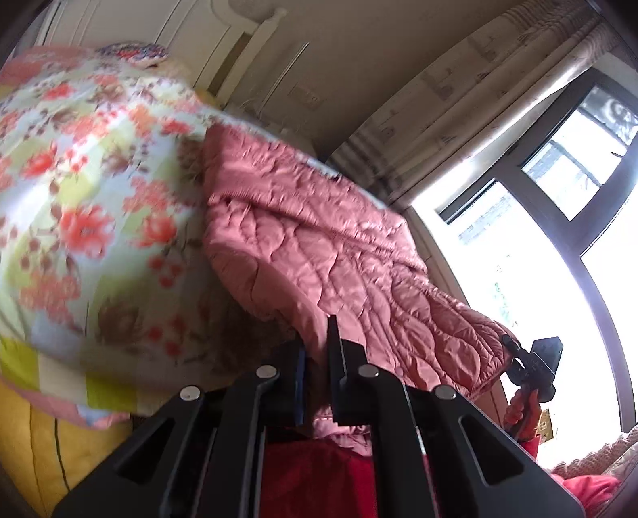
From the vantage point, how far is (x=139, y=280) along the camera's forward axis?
192 millimetres

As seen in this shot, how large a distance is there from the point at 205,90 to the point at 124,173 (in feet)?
3.41

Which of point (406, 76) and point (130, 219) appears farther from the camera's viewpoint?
point (406, 76)

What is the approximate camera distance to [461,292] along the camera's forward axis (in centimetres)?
64.9

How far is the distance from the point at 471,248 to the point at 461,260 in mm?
365

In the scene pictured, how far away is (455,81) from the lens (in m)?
0.79

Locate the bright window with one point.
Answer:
(521, 247)

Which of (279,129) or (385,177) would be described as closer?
(385,177)

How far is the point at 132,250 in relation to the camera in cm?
20.4

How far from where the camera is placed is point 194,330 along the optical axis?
0.20 meters

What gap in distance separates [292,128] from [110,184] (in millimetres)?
1196

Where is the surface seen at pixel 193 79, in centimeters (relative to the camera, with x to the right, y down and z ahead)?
(-61.4, -88.3, 87.1)

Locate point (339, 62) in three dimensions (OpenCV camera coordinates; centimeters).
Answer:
(10.8, -100.9, 98.4)

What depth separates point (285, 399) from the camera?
0.246 ft

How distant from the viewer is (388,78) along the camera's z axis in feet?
3.50

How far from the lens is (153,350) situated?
0.16m

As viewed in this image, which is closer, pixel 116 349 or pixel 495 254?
pixel 116 349

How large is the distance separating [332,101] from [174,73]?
826mm
